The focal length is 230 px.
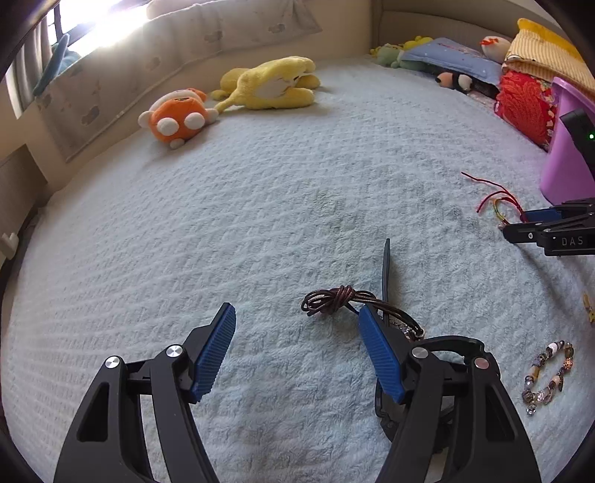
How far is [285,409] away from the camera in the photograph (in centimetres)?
10.4

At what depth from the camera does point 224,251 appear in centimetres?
17.8

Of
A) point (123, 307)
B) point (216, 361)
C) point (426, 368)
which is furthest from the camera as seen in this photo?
point (123, 307)

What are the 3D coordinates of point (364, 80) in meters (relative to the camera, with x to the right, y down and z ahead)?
(0.195, -0.496, 0.517)

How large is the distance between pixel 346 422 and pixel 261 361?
62 mm

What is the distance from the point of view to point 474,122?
12.63 inches

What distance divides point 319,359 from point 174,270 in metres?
0.14

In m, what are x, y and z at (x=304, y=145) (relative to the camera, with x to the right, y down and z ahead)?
(0.008, -0.132, 0.270)

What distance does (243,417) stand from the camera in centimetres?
10.2

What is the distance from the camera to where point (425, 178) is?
0.21 m

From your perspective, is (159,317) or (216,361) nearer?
(216,361)

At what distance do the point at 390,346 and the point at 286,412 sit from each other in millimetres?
72

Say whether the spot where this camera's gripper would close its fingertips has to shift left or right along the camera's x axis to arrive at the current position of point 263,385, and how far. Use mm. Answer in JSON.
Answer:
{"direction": "left", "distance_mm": 20}

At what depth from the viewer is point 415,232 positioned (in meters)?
0.17

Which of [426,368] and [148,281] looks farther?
[148,281]

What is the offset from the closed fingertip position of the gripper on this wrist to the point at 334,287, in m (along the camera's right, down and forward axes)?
(0.025, -0.009, 0.019)

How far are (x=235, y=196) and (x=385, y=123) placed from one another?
0.26 m

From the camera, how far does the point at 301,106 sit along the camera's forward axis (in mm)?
376

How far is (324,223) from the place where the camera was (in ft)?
0.60

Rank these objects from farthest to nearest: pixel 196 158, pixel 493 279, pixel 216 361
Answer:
pixel 196 158 → pixel 493 279 → pixel 216 361

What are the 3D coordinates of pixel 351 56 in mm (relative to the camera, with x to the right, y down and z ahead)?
(289, -1045, 888)

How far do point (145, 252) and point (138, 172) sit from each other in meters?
0.23

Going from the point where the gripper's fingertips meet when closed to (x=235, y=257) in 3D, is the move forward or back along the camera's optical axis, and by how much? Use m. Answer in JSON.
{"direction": "forward", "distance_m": 0.043}

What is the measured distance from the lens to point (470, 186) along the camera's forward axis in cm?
19.7

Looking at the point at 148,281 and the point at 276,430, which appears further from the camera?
the point at 148,281

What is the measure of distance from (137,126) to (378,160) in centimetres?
79.1

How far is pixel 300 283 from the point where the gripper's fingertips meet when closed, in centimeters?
2.6
